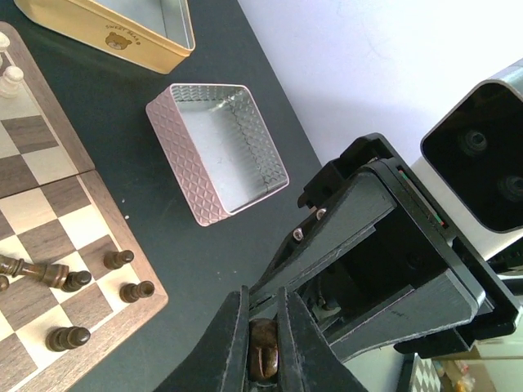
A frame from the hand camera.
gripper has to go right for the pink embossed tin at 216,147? no
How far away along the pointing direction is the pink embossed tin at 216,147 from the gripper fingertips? 0.39 m
